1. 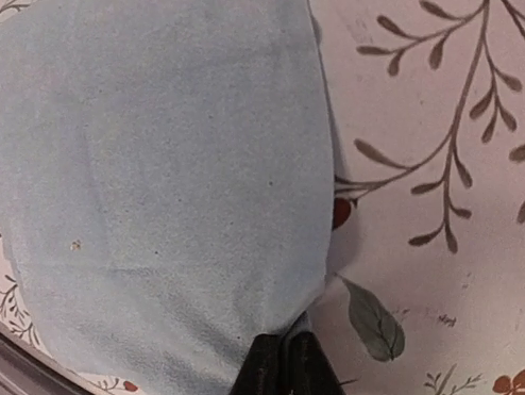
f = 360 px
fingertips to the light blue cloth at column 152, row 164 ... left by 0.035 m; up by 0.047 m; forward by 0.022 m
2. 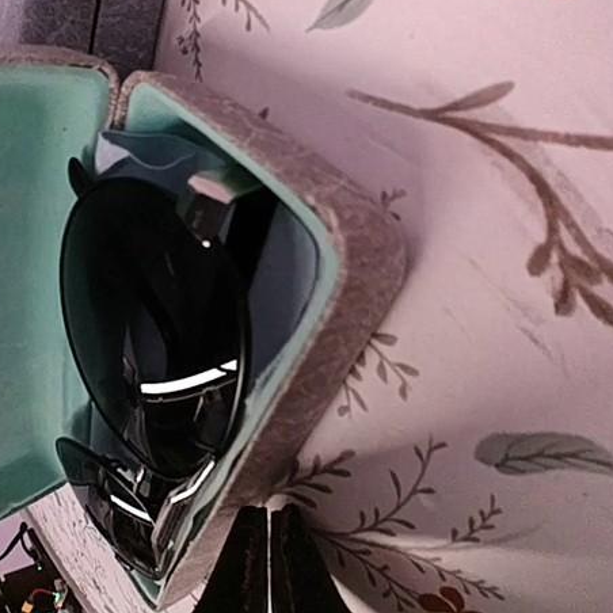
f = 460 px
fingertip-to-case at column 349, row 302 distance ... 0.062 m
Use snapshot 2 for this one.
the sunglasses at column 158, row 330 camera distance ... 0.078 m
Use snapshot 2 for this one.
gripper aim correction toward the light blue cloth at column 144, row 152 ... left by 0.022 m; up by 0.076 m
